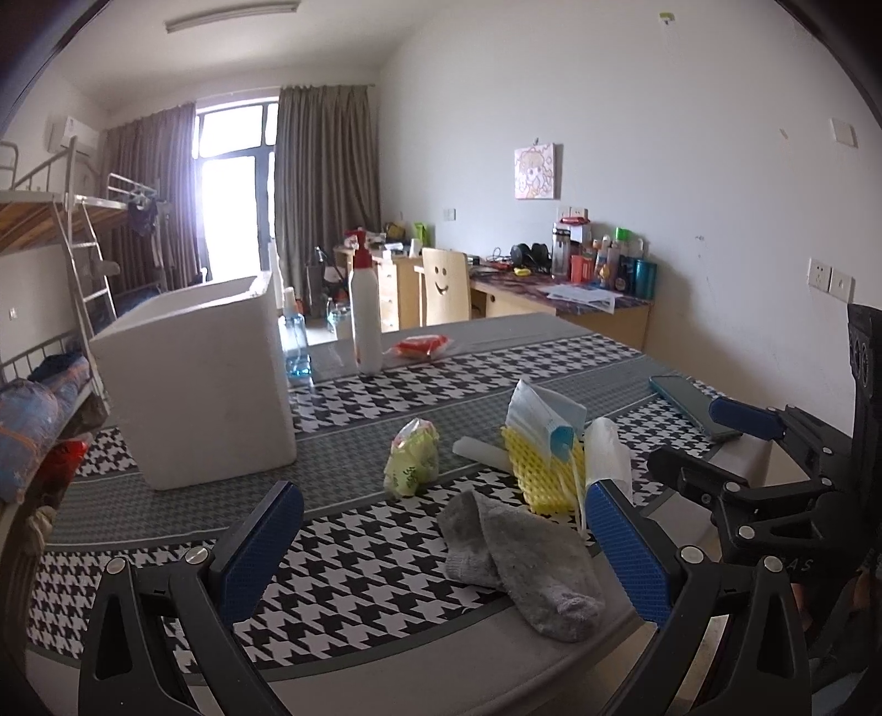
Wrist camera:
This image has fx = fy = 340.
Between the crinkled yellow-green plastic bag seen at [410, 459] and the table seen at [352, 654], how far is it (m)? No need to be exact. 0.15 metres.
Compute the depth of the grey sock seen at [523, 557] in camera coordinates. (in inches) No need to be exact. 8 inches.
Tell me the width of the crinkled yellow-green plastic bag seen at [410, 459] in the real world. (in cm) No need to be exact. 4 centimetres.
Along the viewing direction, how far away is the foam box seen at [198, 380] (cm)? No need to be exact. 22 centimetres.
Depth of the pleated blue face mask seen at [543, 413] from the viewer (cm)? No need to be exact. 26 centimetres.
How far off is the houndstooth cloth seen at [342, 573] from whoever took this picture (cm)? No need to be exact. 19 centimetres.
